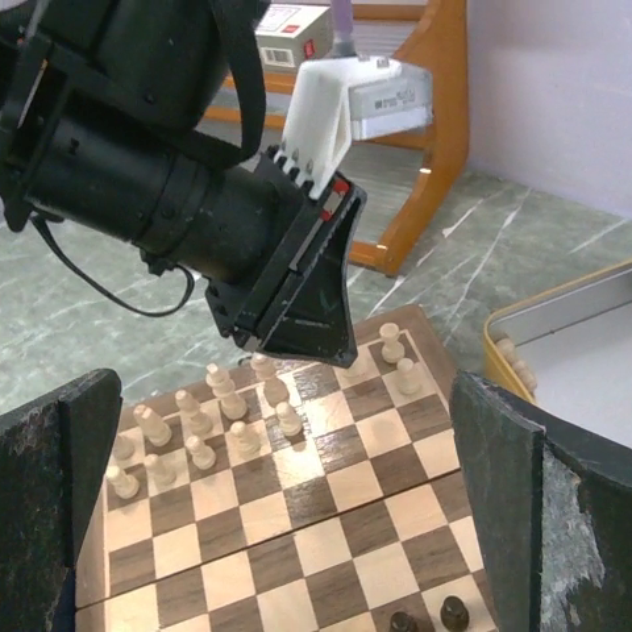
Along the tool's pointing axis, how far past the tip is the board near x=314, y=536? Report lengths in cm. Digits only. 4.1
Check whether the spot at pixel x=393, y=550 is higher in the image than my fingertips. No
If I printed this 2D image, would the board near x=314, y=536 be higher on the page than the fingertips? No
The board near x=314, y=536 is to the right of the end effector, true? Yes
